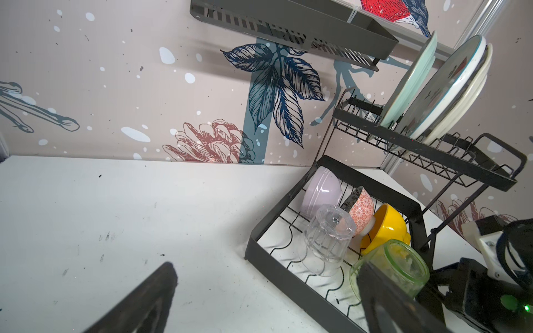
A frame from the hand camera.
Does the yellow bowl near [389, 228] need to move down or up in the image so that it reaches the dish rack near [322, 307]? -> down
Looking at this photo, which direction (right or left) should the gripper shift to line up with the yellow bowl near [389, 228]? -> right
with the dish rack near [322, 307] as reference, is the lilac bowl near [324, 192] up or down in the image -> up
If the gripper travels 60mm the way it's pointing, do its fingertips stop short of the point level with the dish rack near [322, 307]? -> yes
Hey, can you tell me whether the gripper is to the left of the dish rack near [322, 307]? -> yes
